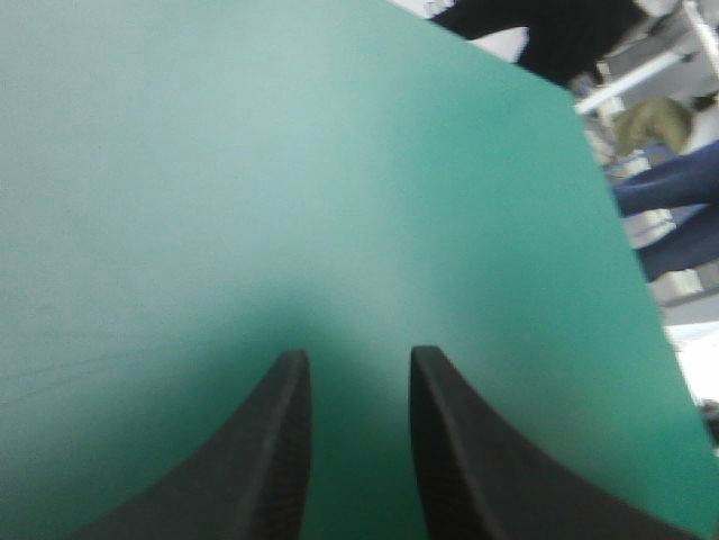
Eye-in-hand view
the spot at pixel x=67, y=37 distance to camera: 30 cm.
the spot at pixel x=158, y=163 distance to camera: 30 cm.
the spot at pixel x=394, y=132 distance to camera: 48 cm.
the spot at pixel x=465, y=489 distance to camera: 7 cm.
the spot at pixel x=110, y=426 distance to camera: 24 cm.
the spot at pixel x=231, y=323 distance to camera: 30 cm.
